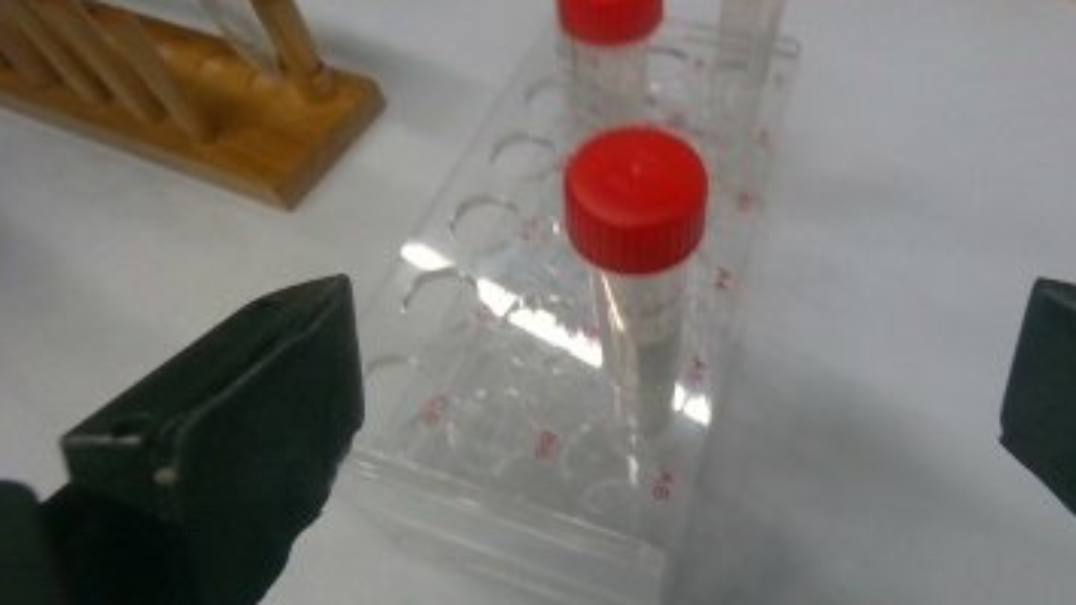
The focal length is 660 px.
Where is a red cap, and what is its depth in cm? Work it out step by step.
Pixel: (633, 174)
Edges: (636, 129), (636, 272)
Size in pixels = 272 - 129 = 143 px
Actual size ≈ 2.1 cm
Depth = focal length * actual size / size in pixels = 660 * 2.1 / 143 = 9.7 cm
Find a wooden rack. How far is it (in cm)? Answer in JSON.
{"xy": [293, 126], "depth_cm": 26.7}
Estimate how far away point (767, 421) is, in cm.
20.5
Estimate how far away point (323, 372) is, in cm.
7.6
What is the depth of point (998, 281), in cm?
23.1
